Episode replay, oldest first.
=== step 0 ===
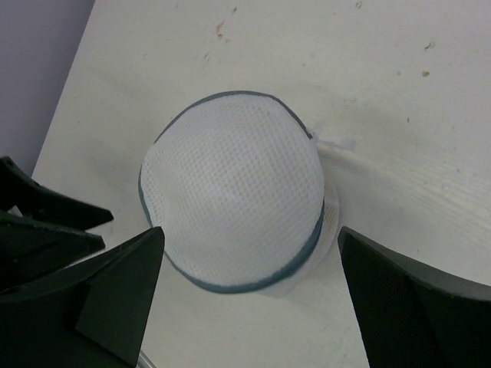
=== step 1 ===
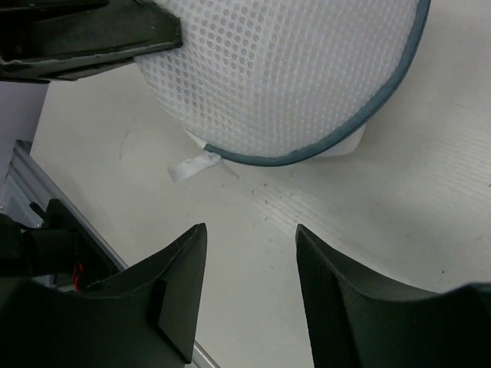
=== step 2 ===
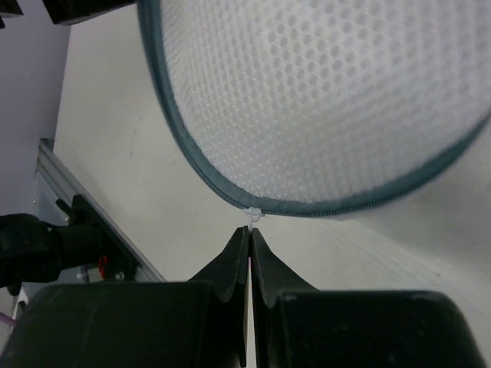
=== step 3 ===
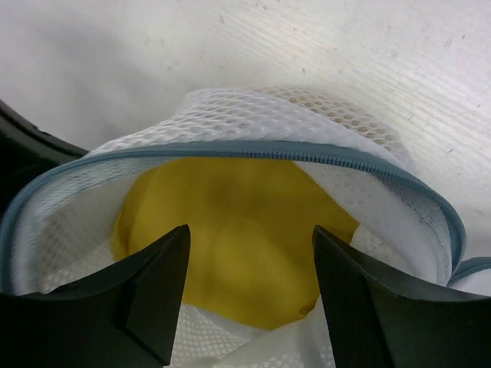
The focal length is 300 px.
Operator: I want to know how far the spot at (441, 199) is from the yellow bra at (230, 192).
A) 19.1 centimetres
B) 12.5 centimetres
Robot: B)
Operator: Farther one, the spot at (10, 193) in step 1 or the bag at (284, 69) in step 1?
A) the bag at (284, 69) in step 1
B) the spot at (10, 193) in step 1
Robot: B)
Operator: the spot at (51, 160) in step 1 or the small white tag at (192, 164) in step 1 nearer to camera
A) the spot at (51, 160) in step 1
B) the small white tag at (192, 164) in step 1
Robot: B)
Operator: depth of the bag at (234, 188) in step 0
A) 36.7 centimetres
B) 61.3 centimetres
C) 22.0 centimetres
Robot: C)
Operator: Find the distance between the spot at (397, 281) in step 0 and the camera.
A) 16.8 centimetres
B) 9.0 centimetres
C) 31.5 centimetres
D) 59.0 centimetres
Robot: B)
